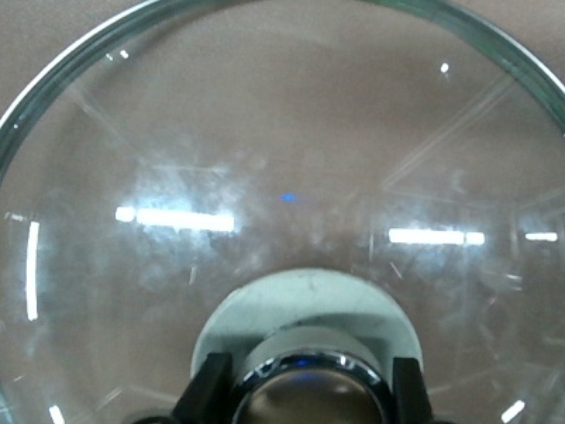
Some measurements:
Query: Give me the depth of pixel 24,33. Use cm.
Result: 19.7 centimetres.
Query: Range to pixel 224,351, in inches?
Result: 6.5 inches.
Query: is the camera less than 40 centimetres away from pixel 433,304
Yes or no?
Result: Yes.
